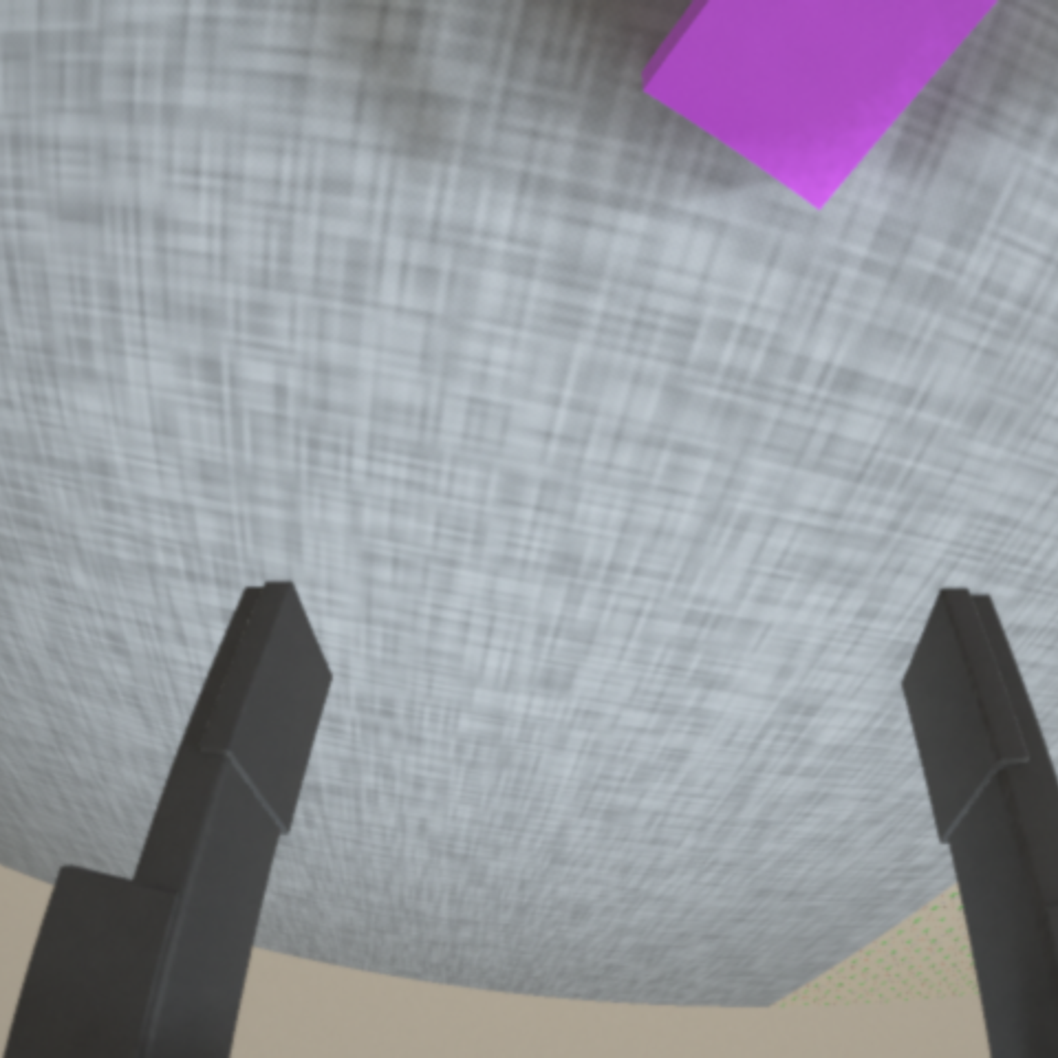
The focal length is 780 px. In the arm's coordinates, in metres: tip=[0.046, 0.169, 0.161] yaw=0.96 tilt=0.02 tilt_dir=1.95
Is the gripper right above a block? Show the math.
Block: pixel (805, 76)
Spot straight below the gripper: (621, 268)
Offset right in the image ≈ 0.045 m
Offset up in the image ≈ 0.070 m
Image right, in the arm's axes = (cos(yaw), sin(yaw)) = (cos(0.96), sin(0.96)) = (0.574, 0.819)
Image up, in the arm's axes = (-sin(yaw), cos(yaw)) = (-0.819, 0.574)
Move = offset right · image right + offset up · image up = 0.045 · (0.574, 0.819) + 0.070 · (-0.819, 0.574) = (-0.032, 0.077) m
Goal = tip + move = (0.046, 0.169) + (-0.032, 0.077) = (0.014, 0.246) m
Length of the move = √((-0.032)² + 0.077²) = 0.083 m
Lined up (within 0.02 m)? 0.083 ≥ 0.02, so no
